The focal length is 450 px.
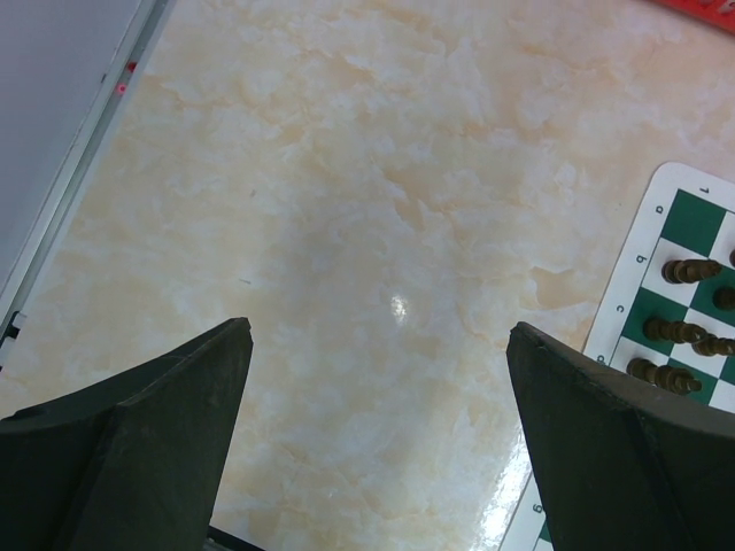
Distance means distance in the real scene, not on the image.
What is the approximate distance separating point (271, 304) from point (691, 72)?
1.102ft

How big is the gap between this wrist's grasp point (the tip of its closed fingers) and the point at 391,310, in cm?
15.8

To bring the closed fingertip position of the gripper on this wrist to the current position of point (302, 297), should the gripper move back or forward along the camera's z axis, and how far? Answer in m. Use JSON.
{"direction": "forward", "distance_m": 0.157}

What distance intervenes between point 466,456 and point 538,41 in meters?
0.29

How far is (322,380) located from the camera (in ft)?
1.00

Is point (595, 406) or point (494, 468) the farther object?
point (494, 468)

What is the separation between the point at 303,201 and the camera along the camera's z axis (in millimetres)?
309

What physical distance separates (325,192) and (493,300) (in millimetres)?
137

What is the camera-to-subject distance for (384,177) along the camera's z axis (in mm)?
309

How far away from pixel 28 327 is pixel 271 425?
0.594ft

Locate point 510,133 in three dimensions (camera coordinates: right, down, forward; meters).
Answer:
(0.095, -0.099, 0.310)

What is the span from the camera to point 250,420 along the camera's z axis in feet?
1.00

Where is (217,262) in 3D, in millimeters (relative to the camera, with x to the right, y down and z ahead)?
(-107, -10, 307)

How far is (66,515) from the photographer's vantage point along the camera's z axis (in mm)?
66

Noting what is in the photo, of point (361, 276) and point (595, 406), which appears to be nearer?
point (595, 406)

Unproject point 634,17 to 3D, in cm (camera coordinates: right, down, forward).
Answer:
(18.5, -18.3, 31.3)

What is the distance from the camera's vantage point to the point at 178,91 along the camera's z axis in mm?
311

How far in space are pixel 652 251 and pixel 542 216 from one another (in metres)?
0.08

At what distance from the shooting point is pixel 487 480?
30.3 cm

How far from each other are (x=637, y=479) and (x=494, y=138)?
0.27 metres

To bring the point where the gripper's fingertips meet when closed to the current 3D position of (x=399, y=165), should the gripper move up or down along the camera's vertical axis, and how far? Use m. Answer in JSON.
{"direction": "up", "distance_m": 0.095}

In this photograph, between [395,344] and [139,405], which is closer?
[139,405]

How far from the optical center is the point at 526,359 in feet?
0.43

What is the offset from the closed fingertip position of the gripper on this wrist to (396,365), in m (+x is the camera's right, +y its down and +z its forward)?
(0.015, 0.042, 0.156)

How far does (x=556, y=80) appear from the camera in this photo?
0.31 metres
